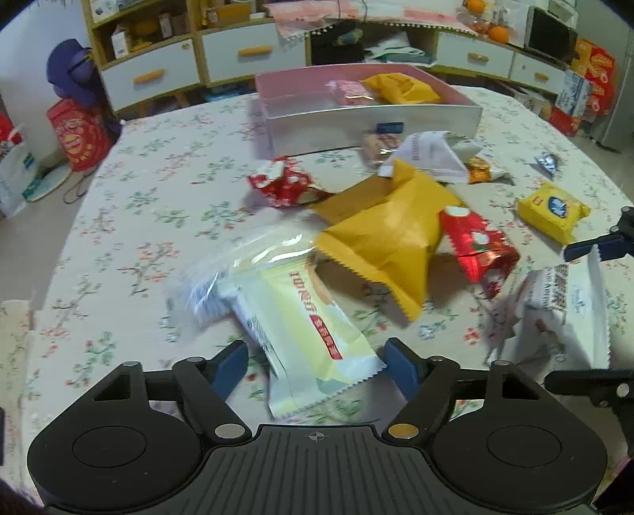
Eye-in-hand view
Which is farther away in this picture, the spot at pixel column 212, row 315 or the spot at pixel column 442, row 72? Reply in plain English.
Farther: the spot at pixel column 442, row 72
Need the farther of the spot at pixel column 145, row 62 and the spot at pixel column 196, row 289 from the camera. Reply in plain English.
The more distant is the spot at pixel column 145, row 62.
Where along the depth axis is the spot at pixel column 566, row 308, counting from the camera? Answer in centimetres. Reply in plain English.
Depth: 11.3cm.
Depth check: which is nearer the camera, the spot at pixel column 69, row 273 or the spot at pixel column 415, row 97? Reply in plain English.
The nearer one is the spot at pixel column 69, row 273.
